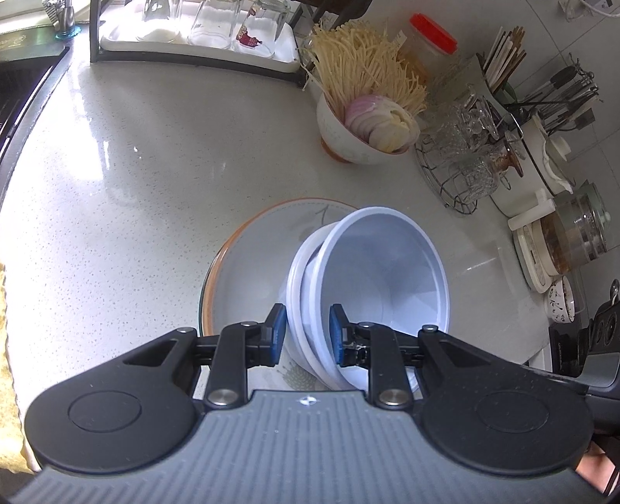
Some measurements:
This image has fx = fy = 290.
Prompt: Is pixel (187, 322) or is pixel (515, 182) the farther one from the camera?
Response: pixel (515, 182)

Prompt: Is pixel (334, 99) or is pixel (455, 232) the farther one from the camera?
Response: pixel (455, 232)

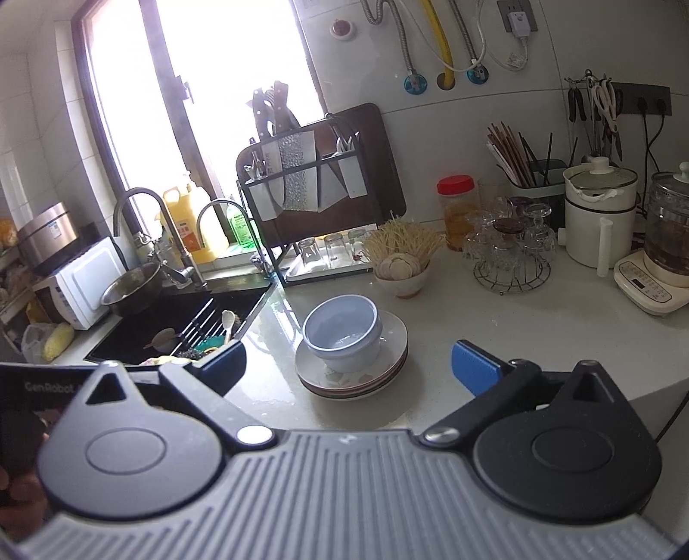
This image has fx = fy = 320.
Prompt: Is pixel (255, 31) or is pixel (198, 205) the farther one from the camera?
Response: pixel (198, 205)

Prompt: Is pixel (474, 222) or is pixel (527, 434) the farther one from the camera?
Response: pixel (474, 222)

